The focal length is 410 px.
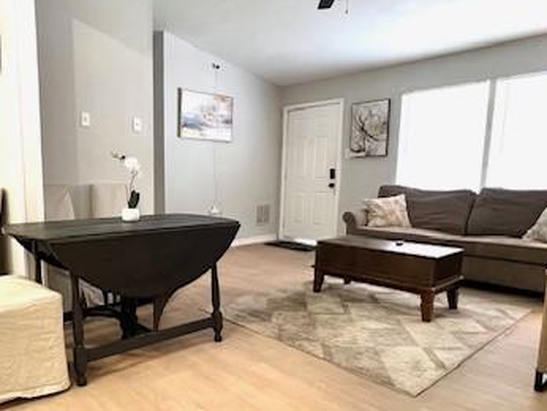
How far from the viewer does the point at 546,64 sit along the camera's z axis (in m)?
4.62

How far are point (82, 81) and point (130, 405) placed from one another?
94.1 inches

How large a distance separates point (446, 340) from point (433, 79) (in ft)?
11.4

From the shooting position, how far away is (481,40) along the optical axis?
15.6ft

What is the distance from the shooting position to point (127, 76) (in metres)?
3.24

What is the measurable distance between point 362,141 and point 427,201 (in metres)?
1.24

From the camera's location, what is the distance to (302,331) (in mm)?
2610

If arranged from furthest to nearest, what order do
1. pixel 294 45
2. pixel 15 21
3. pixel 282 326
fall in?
pixel 294 45 > pixel 282 326 > pixel 15 21

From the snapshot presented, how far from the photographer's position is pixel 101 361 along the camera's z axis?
200 cm

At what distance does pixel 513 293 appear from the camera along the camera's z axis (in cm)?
397

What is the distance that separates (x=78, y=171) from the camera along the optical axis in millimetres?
2905

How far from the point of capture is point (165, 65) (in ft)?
15.4

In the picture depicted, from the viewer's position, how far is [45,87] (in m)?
2.71

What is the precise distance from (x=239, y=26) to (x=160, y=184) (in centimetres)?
193

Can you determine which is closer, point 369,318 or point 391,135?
point 369,318

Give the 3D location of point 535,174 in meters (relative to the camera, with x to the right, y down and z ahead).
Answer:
(2.48, -0.27, 4.74)

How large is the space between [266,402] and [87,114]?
7.95 feet

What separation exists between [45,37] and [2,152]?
37.1 inches

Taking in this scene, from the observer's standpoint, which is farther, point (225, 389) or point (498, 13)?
point (498, 13)

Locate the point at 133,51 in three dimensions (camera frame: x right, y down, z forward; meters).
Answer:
(-1.18, -1.26, 3.29)

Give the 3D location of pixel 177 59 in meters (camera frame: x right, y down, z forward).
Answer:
(-1.18, -1.72, 4.87)

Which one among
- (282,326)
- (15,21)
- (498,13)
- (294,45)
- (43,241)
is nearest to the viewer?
(43,241)

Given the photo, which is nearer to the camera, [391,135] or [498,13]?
[498,13]
